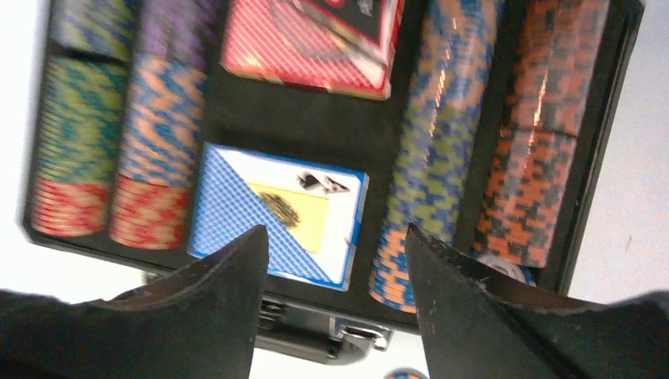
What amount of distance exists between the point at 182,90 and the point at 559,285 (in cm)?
23.3

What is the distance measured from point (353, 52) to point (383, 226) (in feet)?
0.31

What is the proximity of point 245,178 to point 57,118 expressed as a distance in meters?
0.11

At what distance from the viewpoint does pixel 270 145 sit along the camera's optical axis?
193 mm

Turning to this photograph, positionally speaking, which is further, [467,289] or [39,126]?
[39,126]

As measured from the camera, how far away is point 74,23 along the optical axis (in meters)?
0.18

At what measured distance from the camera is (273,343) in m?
0.23

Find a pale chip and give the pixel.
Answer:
(505, 269)

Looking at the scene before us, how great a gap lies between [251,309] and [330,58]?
0.13m

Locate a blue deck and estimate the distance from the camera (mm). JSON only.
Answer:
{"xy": [271, 208], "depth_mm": 187}

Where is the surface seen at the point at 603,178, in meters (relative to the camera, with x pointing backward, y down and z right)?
(-0.226, -0.009, 0.179)

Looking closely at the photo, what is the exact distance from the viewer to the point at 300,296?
7.71 inches

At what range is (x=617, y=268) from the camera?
0.753 feet

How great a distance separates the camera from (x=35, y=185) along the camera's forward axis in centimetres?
21.1

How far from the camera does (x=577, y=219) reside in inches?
7.14

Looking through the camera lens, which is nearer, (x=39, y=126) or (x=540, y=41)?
(x=540, y=41)

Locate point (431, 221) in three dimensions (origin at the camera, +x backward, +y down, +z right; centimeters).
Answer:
(-17.2, 1.5, 4.7)

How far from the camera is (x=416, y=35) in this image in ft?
0.59

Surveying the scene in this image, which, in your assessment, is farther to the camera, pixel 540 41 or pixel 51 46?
pixel 51 46
